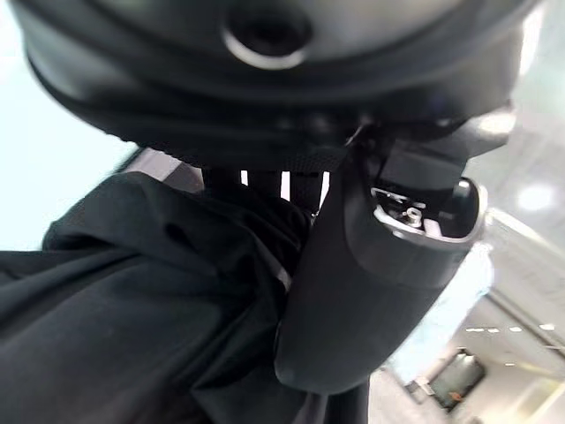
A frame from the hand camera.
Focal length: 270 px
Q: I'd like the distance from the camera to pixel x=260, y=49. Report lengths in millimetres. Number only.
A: 45
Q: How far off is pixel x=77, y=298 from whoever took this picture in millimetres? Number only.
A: 81
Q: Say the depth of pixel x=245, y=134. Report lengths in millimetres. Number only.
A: 63
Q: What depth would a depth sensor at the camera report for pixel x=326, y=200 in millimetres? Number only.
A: 75
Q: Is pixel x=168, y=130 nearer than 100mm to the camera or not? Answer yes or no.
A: Yes
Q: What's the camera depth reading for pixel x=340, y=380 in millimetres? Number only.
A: 84
